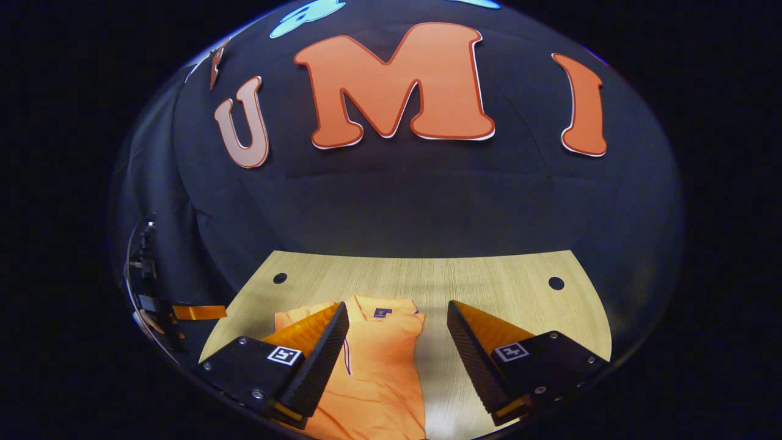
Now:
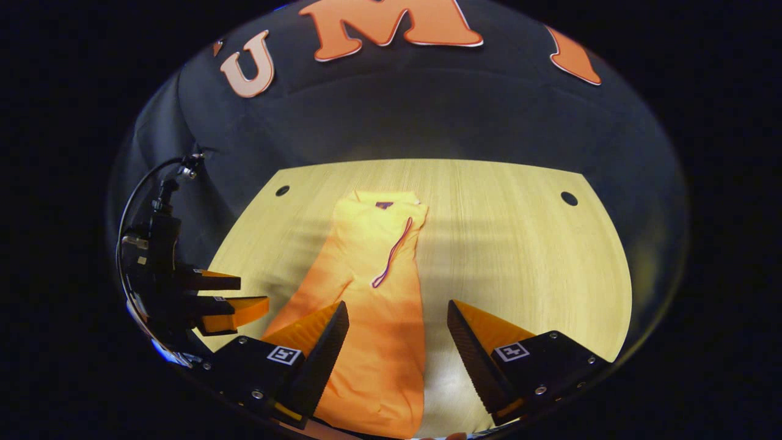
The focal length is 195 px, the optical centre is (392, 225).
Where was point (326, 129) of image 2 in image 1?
[324, 224]
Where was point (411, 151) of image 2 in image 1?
[408, 251]
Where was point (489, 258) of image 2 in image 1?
hidden
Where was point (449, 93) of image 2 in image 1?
[449, 199]
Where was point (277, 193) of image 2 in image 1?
[275, 279]
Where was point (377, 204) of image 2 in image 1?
[377, 310]
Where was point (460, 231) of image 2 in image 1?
hidden
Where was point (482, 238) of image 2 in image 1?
hidden
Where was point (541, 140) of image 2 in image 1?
[535, 231]
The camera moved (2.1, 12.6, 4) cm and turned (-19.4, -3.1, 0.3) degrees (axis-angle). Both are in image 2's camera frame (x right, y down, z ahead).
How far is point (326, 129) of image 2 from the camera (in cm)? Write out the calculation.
Match in image 1: (324, 224)
Lens distortion: too large to triangulate
Estimated depth ≈ 47.3 cm
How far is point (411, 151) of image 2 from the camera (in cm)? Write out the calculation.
Match in image 1: (408, 251)
Lens distortion: too large to triangulate
Estimated depth ≈ 50.6 cm
